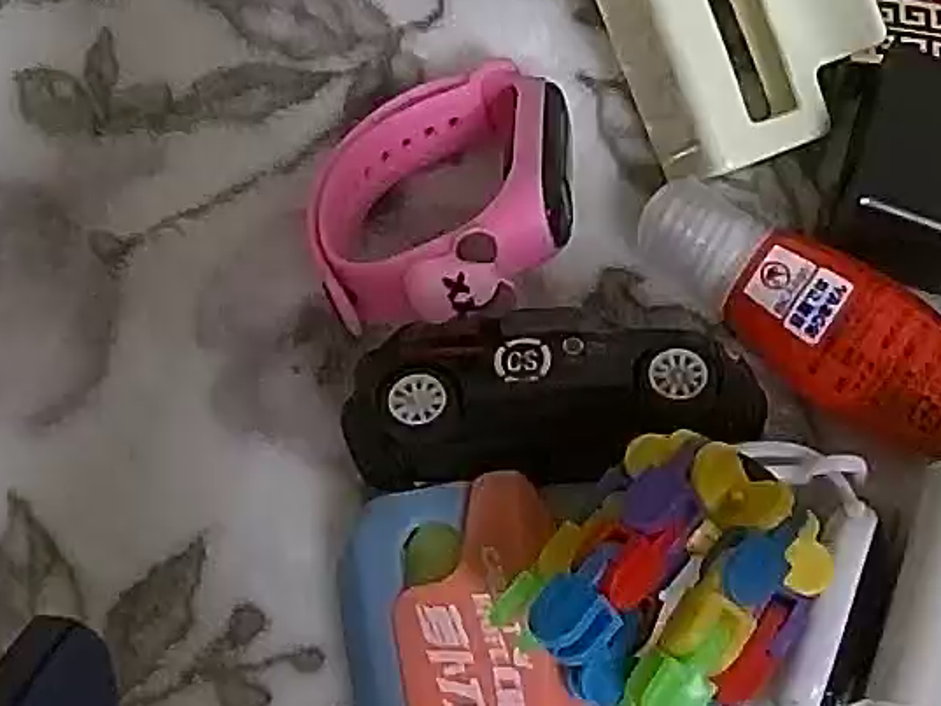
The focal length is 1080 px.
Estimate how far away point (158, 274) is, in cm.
22.3
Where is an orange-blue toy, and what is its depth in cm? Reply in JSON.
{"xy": [470, 694], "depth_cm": 17.3}
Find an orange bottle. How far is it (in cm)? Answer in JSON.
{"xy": [840, 335], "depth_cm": 19.6}
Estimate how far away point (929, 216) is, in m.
0.193
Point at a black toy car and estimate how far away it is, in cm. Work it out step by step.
Position in the image: (554, 391)
Edges: (341, 407), (763, 387)
Size in pixels = √((763 - 341)² + (407 - 387)²) = 422 px
Real size ≈ 7.2 cm
Distance from the camera = focal length × real size / size in pixels = 1080 × 7.2 / 422 = 18.4 cm
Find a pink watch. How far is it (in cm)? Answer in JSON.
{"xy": [435, 195], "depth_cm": 22.8}
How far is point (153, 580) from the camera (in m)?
0.201
